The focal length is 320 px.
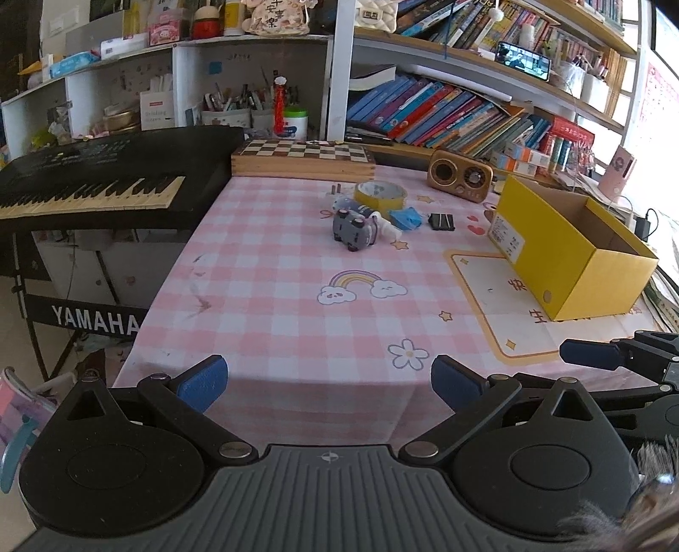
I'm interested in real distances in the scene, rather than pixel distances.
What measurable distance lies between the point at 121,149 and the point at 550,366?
89.1 centimetres

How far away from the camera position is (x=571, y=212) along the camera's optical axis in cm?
46.7

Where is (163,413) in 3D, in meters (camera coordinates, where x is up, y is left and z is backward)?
(-0.034, 0.043, -0.070)

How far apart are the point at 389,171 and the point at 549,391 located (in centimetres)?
67.7

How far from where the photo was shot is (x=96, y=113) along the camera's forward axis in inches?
28.81

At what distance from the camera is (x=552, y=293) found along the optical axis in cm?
33.8

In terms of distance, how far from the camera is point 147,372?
0.254 meters

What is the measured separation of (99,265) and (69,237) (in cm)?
16.5

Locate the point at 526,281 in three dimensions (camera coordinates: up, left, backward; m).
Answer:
(0.002, -0.287, -0.394)

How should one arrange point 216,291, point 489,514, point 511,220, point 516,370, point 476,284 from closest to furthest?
point 489,514, point 516,370, point 216,291, point 476,284, point 511,220

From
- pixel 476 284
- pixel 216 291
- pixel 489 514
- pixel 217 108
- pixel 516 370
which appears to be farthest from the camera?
pixel 217 108

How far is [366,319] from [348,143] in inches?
20.27

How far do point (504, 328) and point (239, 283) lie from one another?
1.014ft

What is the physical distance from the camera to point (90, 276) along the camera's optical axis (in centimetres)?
96.6

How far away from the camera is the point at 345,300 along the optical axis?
13.43 inches

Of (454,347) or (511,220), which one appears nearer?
(454,347)

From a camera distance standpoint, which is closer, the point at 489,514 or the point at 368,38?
the point at 489,514

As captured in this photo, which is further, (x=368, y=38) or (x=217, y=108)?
(x=217, y=108)

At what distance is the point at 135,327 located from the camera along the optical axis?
784 millimetres

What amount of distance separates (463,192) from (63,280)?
56.20 inches

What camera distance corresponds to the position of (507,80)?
0.658 meters

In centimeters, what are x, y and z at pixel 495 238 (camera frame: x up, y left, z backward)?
(7.3, -27.7, -47.0)

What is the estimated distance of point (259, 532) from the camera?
39 mm
